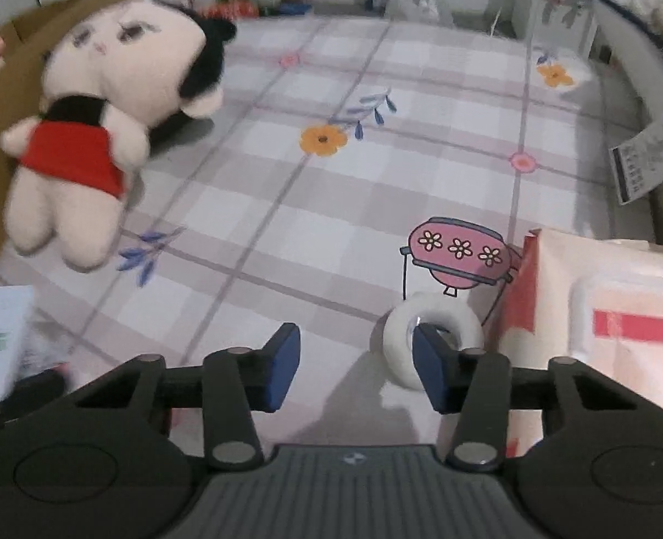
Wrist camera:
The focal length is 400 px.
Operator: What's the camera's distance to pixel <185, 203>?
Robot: ~27.0 centimeters
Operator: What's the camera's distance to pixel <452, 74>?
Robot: ~32.6 centimeters
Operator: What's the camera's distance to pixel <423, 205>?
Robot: ~25.4 centimeters
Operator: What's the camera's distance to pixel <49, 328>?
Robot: ~21.9 centimeters
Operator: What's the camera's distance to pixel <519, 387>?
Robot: ~8.3 centimeters
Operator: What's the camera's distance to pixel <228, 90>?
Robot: ~34.4 centimeters
